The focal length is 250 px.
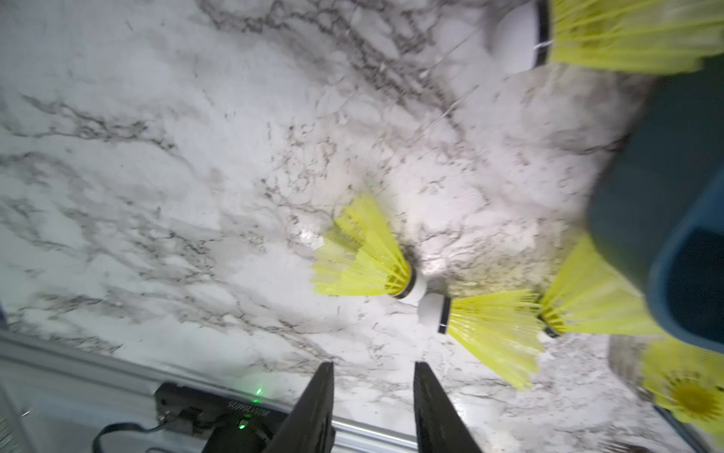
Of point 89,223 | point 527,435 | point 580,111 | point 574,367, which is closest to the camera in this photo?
point 580,111

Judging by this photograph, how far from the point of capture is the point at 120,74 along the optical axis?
0.510 feet

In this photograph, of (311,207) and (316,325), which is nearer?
(311,207)

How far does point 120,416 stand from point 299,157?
1.253ft

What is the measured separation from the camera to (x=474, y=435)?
27.3 cm

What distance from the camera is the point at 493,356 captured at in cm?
16.5

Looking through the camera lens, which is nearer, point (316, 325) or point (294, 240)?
point (294, 240)

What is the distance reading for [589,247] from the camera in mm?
169

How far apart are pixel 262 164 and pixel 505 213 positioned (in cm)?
16.8

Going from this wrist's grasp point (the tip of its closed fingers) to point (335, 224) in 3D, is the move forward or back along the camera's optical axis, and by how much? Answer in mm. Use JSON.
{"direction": "forward", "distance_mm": 90}

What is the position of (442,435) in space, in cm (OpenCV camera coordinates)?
(1.8, 4.6, 6.1)

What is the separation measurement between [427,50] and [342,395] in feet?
0.942

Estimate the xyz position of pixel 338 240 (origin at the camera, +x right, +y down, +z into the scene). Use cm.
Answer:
(-2.2, 0.7, 19.0)

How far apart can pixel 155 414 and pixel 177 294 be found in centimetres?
18.0

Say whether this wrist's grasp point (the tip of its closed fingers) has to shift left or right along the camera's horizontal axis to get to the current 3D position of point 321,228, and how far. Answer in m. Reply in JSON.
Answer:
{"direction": "left", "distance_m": 0.035}

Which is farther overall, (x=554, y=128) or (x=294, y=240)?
(x=294, y=240)

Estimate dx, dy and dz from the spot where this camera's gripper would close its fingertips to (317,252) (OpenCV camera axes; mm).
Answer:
(-40, -35, 100)

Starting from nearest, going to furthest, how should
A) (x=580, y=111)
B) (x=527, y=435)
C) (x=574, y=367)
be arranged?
(x=580, y=111) < (x=574, y=367) < (x=527, y=435)

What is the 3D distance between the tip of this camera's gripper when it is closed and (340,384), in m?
0.189

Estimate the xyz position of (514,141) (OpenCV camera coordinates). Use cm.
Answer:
(8.9, -5.1, 15.4)

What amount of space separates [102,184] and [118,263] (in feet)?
0.218

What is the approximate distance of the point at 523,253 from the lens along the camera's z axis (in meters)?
0.183

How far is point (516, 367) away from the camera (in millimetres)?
159

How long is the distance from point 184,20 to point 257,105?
0.053 metres

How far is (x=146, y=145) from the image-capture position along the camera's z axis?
0.564ft

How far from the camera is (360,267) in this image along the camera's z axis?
15.6 centimetres

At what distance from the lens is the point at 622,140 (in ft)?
0.488
